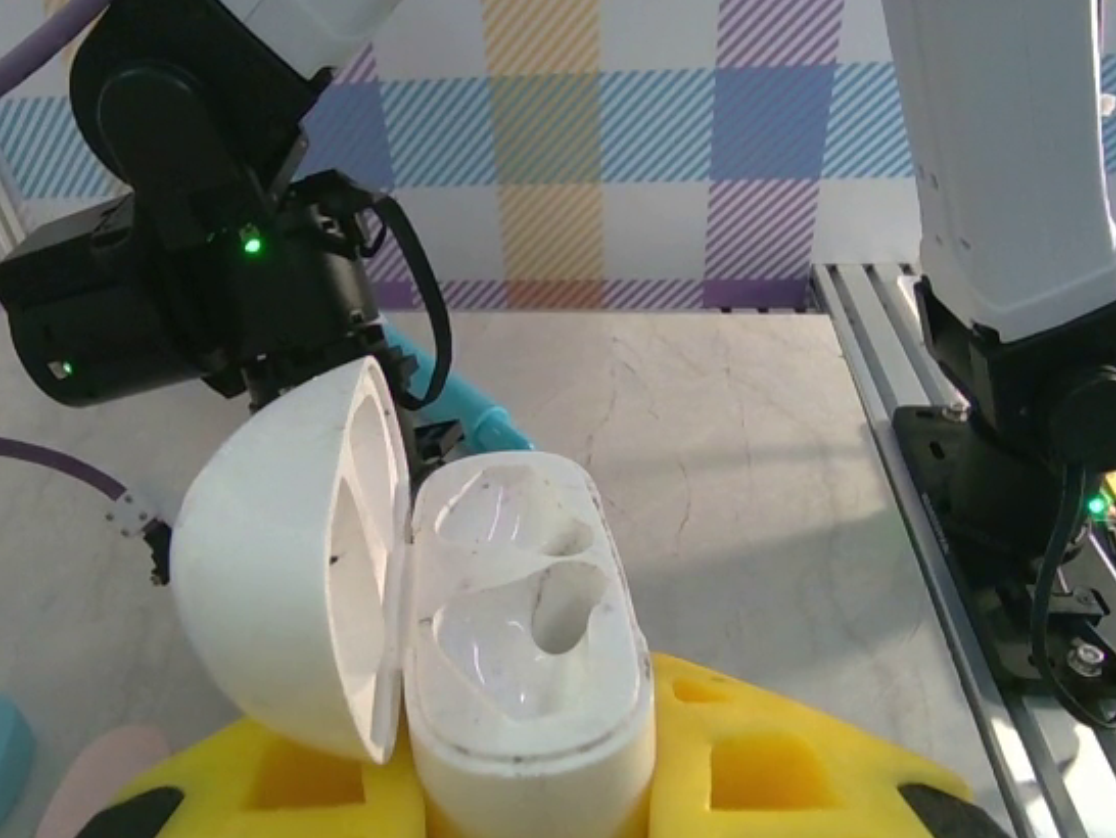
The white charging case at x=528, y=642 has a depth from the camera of 6.7 centimeters.
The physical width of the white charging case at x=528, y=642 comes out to 4.2 centimeters.
